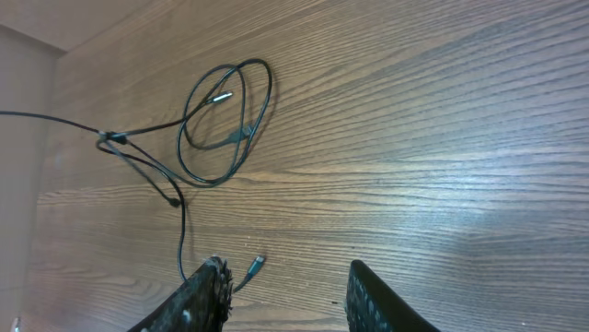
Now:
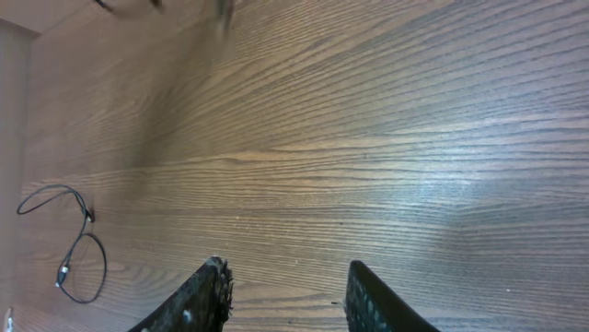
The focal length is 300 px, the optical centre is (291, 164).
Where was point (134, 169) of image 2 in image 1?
[149, 184]
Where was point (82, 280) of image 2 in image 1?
[91, 293]
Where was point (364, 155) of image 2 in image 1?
[377, 180]
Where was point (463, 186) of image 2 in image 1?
[476, 215]
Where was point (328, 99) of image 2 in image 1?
[342, 124]
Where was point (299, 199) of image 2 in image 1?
[311, 221]
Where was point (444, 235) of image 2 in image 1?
[457, 264]
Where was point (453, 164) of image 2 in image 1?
[466, 193]
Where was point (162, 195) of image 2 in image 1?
[175, 212]
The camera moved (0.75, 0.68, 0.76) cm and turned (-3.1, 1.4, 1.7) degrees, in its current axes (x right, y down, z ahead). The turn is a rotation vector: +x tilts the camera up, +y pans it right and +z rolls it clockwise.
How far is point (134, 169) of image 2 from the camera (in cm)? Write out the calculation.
Same point in image 1: (149, 184)
Lens distortion: small
Corrected for the turn = (149, 184) rotated by (3.1, -1.4, -1.7) degrees = (141, 172)
Parallax in x = 141 - 134 = 7 px, too small to triangulate
Depth by eye ≈ 50.9 cm
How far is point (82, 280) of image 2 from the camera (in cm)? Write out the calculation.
Same point in image 1: (91, 293)
Lens distortion: small
Corrected for the turn = (91, 293) rotated by (3.1, -1.4, -1.7) degrees = (89, 282)
Parallax in x = 89 - 82 = 7 px, too small to triangulate
Depth by eye ≈ 56.6 cm
